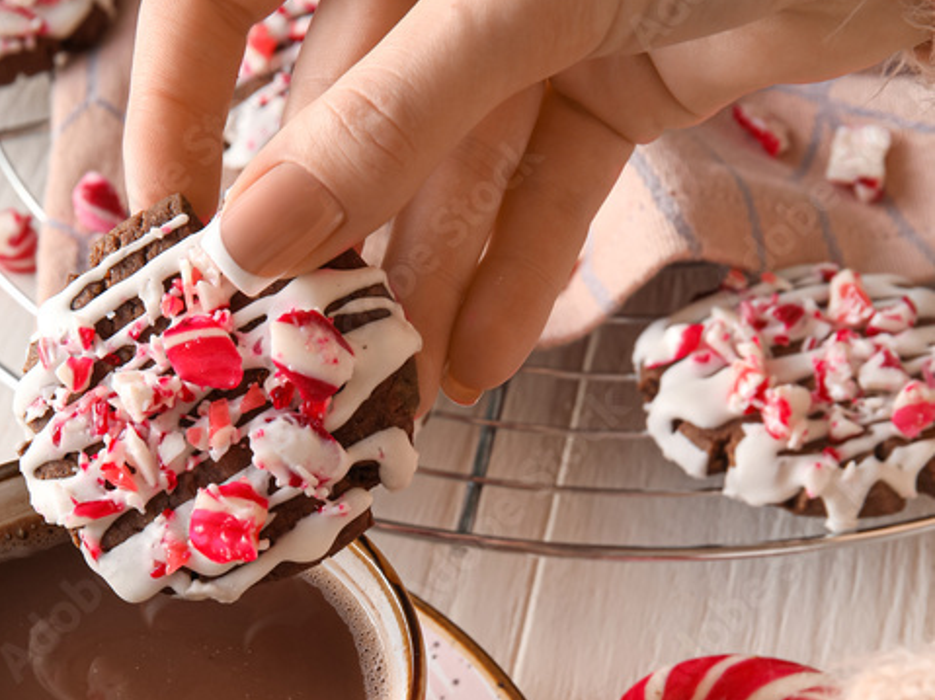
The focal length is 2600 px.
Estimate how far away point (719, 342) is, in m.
0.491
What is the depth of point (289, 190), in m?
0.380
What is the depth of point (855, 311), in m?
0.495
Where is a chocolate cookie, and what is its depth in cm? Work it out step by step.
Location: (211, 410)
Edge pixels: (20, 418), (414, 398)
Size in the image = √((414 - 20)² + (418 - 398)²) = 395 px
Real size ≈ 6.0 cm
Depth = focal length · real size / size in the image = 2600 · 6.0 / 395 = 39.5 cm
